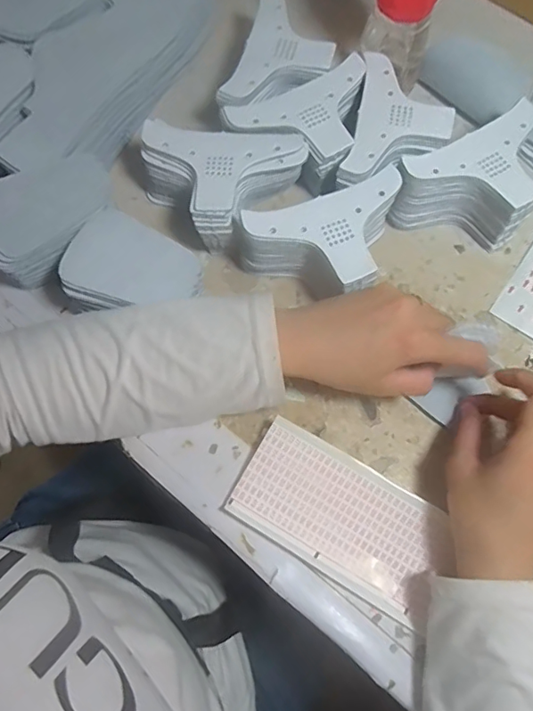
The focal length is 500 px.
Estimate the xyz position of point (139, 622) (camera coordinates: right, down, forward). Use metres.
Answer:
(-0.082, 0.172, 0.319)

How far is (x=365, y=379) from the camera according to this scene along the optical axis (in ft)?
1.044

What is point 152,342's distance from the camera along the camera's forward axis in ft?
1.051

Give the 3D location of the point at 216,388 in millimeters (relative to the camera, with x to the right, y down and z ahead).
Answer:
(-33, 21, 322)

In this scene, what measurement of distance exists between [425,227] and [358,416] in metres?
0.174

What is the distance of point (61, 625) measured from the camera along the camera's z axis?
0.222 metres

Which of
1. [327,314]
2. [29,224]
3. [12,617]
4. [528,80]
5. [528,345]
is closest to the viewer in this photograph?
[12,617]

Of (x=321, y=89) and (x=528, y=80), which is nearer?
(x=321, y=89)

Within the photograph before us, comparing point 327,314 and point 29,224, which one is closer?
point 327,314

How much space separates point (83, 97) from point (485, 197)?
1.077ft

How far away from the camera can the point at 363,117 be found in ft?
1.285

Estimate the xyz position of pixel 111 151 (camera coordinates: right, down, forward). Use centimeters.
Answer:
(-13.2, -17.4, 42.4)

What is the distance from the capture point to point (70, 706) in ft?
0.655

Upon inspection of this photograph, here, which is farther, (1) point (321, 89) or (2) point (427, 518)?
(1) point (321, 89)

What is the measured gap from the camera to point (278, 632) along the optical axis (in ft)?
1.542

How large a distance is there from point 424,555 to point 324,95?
13.91 inches

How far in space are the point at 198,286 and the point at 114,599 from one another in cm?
21.4

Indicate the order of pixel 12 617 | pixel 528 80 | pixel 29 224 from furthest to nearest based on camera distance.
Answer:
pixel 528 80 > pixel 29 224 > pixel 12 617

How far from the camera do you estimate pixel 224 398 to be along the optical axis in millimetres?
326

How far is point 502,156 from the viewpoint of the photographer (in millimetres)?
378

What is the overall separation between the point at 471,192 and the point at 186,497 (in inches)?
12.32

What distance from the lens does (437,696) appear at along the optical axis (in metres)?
0.292

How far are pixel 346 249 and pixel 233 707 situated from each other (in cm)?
35.3
